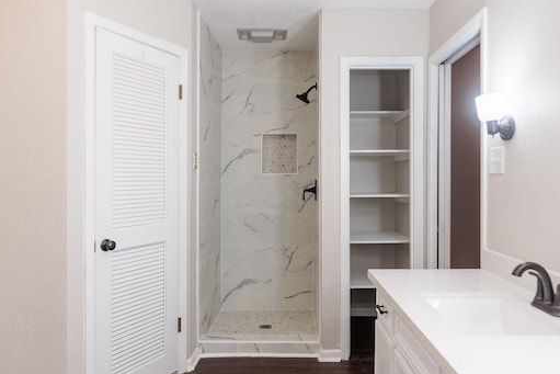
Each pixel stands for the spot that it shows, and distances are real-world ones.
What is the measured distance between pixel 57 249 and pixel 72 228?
125 millimetres

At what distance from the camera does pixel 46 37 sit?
1794mm

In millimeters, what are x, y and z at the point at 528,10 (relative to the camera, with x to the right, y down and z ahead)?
(1029, -730, 1362)

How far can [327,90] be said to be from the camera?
2533mm

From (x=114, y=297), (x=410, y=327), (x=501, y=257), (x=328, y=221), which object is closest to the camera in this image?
(x=410, y=327)

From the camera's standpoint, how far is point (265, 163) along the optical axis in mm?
3448

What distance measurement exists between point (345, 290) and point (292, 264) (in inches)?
37.7

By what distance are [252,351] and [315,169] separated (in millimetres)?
1717

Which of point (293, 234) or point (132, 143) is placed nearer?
point (132, 143)

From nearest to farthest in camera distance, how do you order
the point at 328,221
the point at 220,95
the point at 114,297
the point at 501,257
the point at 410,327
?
the point at 410,327
the point at 501,257
the point at 114,297
the point at 328,221
the point at 220,95

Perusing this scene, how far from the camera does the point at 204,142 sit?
2766 millimetres

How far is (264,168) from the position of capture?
3447 millimetres

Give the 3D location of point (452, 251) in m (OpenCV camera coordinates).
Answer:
(1.24, 0.47, 2.44)

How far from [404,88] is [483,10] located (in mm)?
1372

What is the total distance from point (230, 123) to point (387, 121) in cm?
154

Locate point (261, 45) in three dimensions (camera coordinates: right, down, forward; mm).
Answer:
(-179, -1374, 3278)

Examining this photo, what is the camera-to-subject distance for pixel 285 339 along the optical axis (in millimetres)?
2730

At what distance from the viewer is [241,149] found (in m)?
3.43

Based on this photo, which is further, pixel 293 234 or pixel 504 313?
pixel 293 234

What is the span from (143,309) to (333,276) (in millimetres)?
1323

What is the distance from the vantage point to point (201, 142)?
2673mm

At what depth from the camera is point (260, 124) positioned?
3.42 metres

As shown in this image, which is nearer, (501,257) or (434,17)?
(501,257)
